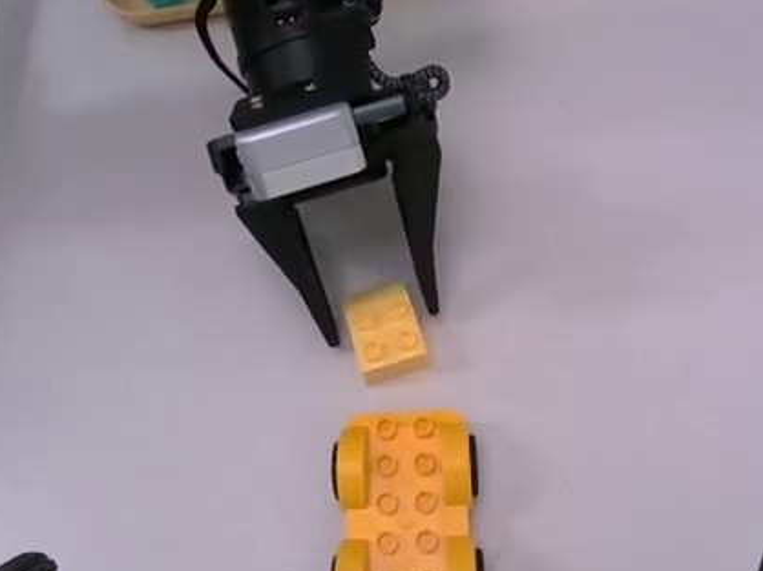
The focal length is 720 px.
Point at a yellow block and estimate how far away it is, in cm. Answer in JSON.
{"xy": [384, 320], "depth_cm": 33.3}
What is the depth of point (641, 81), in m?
0.396
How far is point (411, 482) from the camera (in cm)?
29.7
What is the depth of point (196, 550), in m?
0.317
